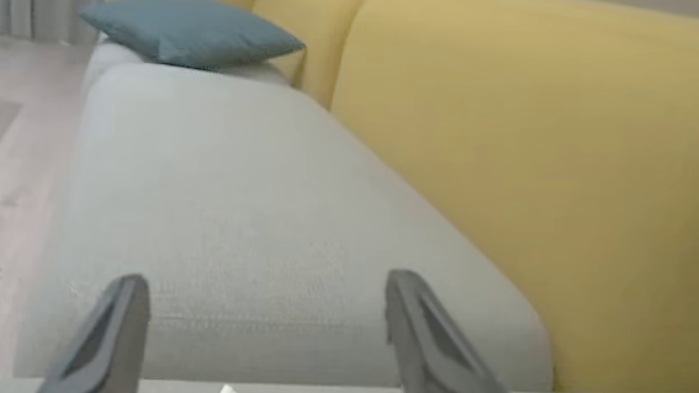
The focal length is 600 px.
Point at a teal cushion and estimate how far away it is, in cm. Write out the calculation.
Pixel: (194, 32)
Opposite edges: (87, 21), (304, 45)
Apparent span = √((304 − 87)² + (45 − 21)²) = 218 px
Actual span ≈ 61.5 cm
Distance from the camera = focal length × actual span ÷ apparent span = 600 × 61.5 ÷ 218 = 169.3 cm
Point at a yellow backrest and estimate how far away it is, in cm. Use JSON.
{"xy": [682, 165], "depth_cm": 58.3}
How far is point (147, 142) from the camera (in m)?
0.884
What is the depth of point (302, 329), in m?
0.571
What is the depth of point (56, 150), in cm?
181.0
